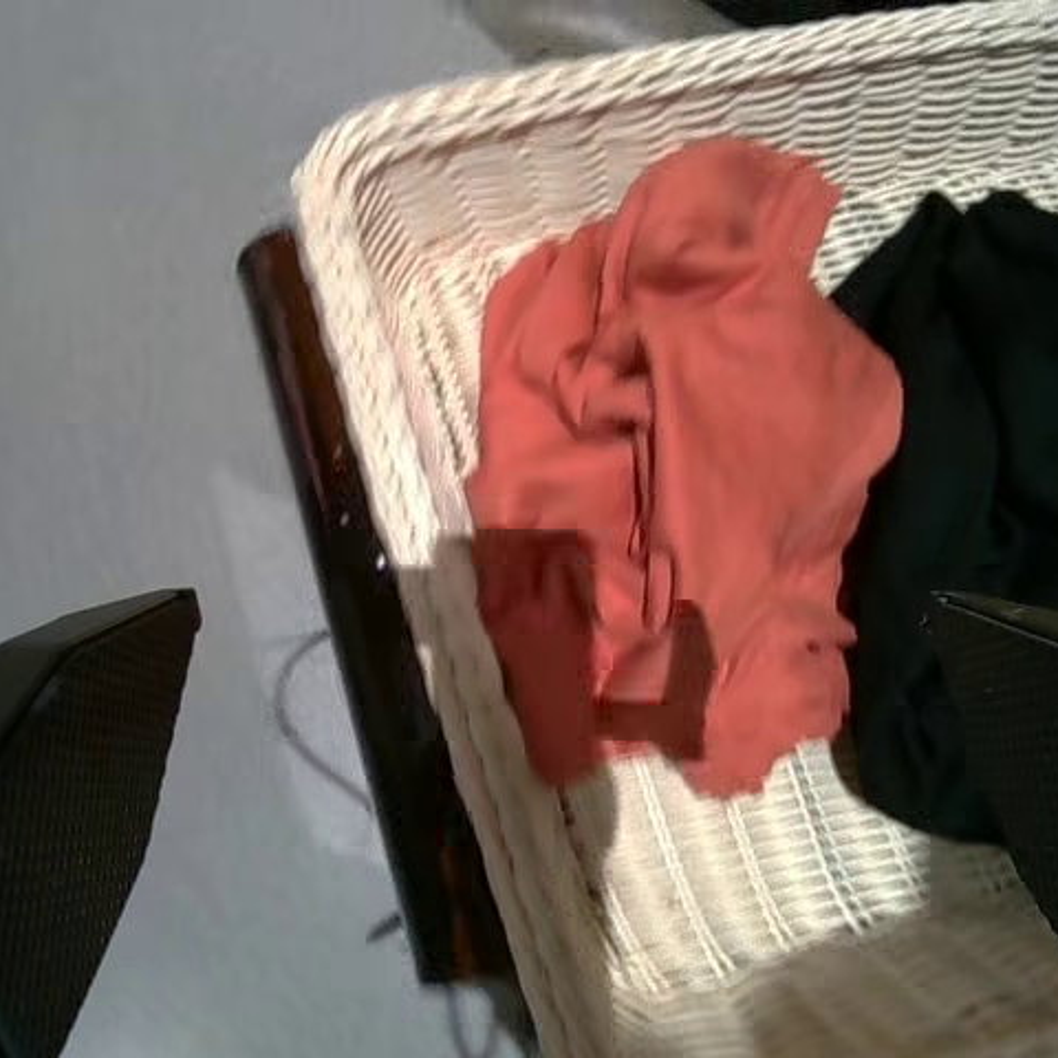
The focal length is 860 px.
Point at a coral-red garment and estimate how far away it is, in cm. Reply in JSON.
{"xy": [682, 439], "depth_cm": 23.5}
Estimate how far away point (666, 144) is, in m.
0.30
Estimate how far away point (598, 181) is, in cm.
30.6
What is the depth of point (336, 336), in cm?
24.9
